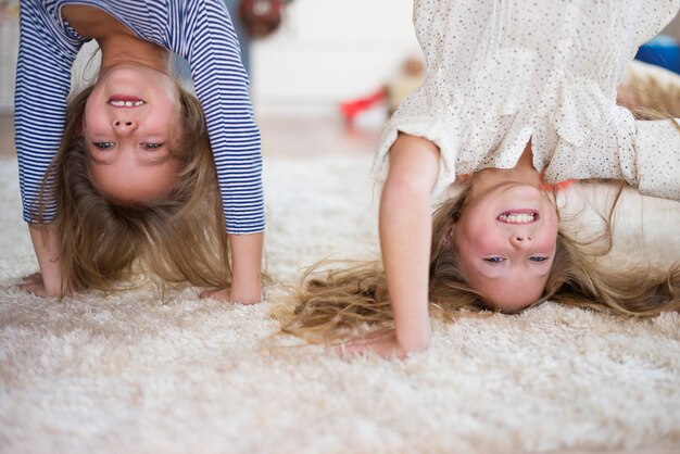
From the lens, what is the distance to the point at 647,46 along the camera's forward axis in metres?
2.31

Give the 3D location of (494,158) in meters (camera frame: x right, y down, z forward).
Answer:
(0.24, -0.11, 1.17)

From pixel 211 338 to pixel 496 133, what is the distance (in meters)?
0.51

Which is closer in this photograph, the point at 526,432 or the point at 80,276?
the point at 526,432

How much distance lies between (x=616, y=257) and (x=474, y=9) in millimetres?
616

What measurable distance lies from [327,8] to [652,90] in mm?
3316

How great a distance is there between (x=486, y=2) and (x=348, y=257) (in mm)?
583

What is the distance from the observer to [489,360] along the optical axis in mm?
946

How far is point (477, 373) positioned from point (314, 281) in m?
0.42

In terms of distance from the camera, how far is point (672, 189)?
1200mm

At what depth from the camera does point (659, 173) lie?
118 centimetres

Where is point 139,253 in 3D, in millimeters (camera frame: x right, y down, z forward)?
(-360, 48, 1371)

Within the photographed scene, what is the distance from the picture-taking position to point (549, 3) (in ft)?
3.71

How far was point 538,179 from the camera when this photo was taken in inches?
47.4

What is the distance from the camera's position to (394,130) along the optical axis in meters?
1.00

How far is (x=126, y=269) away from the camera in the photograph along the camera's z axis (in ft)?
4.59

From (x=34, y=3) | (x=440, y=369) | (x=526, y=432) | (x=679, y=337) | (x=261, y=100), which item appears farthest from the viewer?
(x=261, y=100)

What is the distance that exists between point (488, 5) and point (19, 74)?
78 cm

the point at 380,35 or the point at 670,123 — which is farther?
the point at 380,35

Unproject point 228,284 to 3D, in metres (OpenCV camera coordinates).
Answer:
(-0.19, 0.10, 1.31)

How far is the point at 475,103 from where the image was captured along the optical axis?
109cm

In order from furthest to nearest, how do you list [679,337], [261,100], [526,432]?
1. [261,100]
2. [679,337]
3. [526,432]
